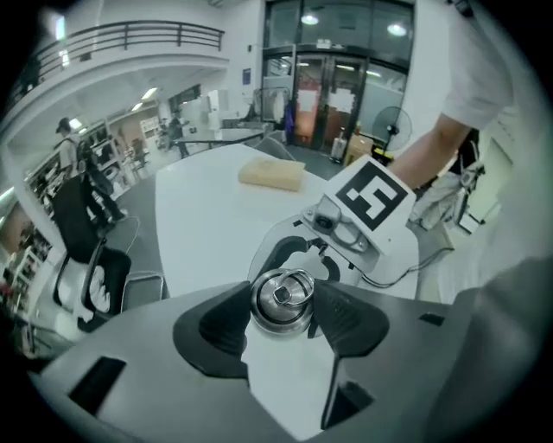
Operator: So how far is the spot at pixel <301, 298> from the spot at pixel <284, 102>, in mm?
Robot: roughly 4496 millimeters
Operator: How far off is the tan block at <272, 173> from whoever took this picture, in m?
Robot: roughly 0.510 meters
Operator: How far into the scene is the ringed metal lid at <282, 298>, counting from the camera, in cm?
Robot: roughly 8.8 centimeters
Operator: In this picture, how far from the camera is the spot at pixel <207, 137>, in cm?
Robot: roughly 145.9 centimeters
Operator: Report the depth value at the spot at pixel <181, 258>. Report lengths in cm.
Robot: roughly 28.1 centimeters
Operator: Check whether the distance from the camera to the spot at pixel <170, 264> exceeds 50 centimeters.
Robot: no
